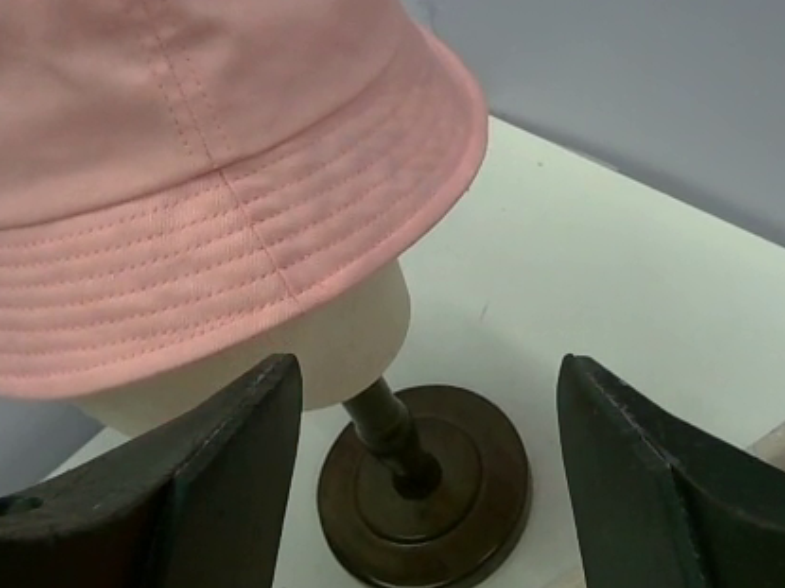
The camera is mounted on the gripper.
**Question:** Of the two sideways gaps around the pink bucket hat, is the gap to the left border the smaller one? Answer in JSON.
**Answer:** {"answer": "yes"}

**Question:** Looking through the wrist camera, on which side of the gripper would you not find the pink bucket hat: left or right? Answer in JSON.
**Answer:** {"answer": "right"}

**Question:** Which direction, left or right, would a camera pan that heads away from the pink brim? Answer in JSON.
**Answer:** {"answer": "right"}

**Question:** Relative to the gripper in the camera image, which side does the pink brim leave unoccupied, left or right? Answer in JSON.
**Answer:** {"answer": "right"}

